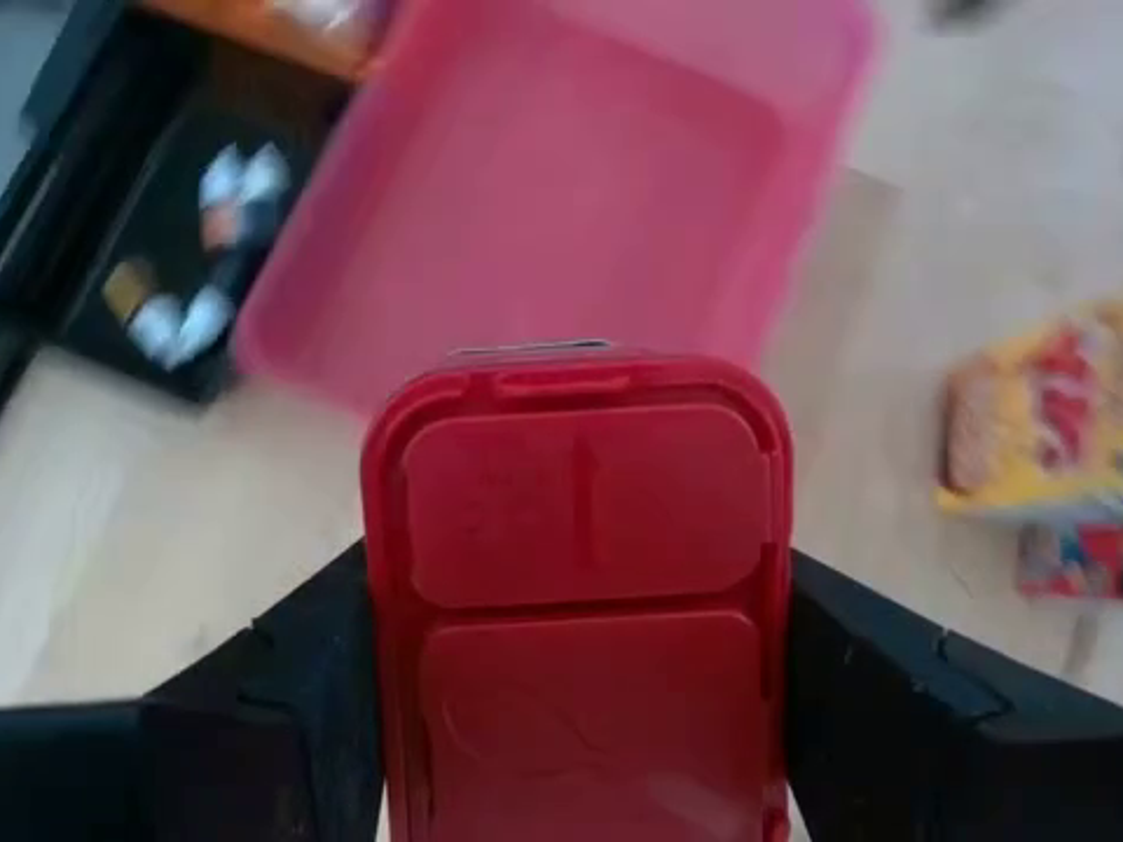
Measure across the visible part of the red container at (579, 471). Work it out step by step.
Actual span ≈ 4.6 cm
Edge pixels: (373, 596), (787, 596)
Span in the image = 787 − 373 = 414 px
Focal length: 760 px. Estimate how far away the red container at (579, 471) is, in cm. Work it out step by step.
Distance = focal length × actual span ÷ span in the image = 760 × 4.6 ÷ 414 = 8.4 cm
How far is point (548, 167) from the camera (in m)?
0.370
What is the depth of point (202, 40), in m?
0.337
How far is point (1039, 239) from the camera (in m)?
0.377
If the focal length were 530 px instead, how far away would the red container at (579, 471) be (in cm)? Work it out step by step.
Distance = focal length × actual span ÷ span in the image = 530 × 4.6 ÷ 414 = 5.9 cm
